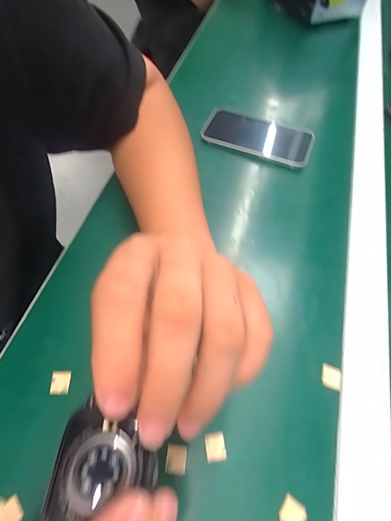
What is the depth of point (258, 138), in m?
0.36
